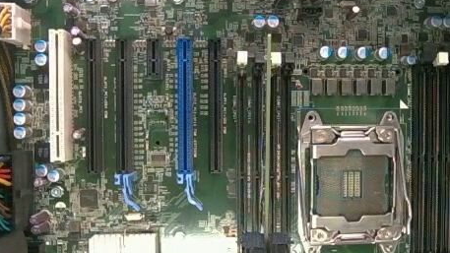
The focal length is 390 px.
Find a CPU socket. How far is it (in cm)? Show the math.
Pixel: (352, 190)
Endpoints: (352, 125), (355, 243)
Span in the image = √((355 − 352)² + (243 − 125)²) = 118 px
Actual span ≈ 8.3 cm
Distance = focal length × actual span ÷ span in the image = 390 × 8.3 ÷ 118 = 27.4 cm
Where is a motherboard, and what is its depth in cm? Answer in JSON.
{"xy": [201, 116], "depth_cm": 27.0}
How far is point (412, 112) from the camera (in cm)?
27.8
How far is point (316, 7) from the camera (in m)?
0.263
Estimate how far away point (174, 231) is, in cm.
27.1
